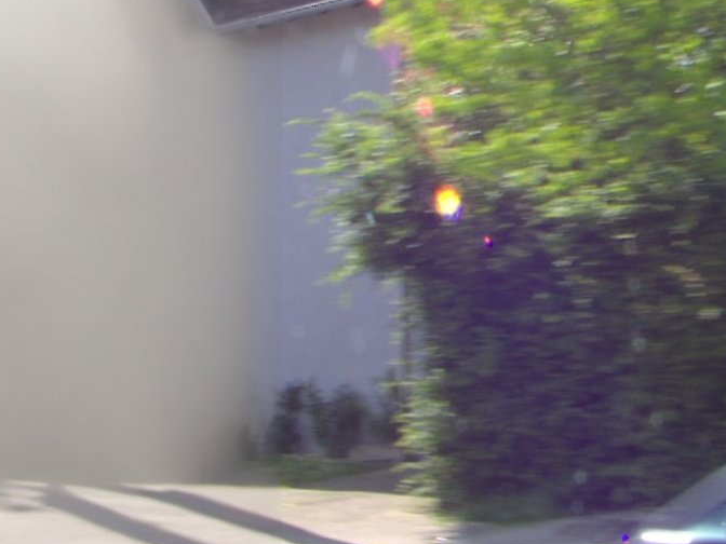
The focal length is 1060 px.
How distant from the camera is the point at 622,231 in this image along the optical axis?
10.1 metres

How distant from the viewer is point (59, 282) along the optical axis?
2198cm

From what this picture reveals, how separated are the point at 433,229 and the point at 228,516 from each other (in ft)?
11.9

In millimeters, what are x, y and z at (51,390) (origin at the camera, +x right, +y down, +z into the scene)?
(-4580, 1749, 16904)

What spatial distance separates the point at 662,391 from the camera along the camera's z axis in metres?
9.51

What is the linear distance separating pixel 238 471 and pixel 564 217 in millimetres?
6345

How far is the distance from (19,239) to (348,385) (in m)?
9.18

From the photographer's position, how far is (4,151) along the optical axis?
23.7 m

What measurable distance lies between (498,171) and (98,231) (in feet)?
38.8

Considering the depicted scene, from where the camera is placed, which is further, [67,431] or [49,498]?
[67,431]

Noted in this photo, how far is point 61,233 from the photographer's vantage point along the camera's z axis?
21788mm

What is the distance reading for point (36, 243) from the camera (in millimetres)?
22289

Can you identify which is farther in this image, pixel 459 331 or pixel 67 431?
pixel 67 431

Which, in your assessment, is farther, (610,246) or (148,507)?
(148,507)

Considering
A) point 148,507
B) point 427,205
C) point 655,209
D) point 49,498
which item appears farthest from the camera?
point 49,498

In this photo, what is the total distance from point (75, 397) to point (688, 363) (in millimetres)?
10784

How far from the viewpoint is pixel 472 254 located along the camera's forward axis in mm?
11224

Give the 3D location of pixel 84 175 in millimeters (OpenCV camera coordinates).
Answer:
(-5192, -1717, 21863)

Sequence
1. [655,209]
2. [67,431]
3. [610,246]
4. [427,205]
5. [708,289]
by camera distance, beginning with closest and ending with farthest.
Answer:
[708,289] → [655,209] → [610,246] → [427,205] → [67,431]

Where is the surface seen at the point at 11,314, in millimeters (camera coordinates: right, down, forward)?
(-6691, 864, 22213)

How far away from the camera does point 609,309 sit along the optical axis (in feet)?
31.8

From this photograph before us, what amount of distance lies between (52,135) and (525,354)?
14200 mm

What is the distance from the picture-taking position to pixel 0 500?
13.1 metres
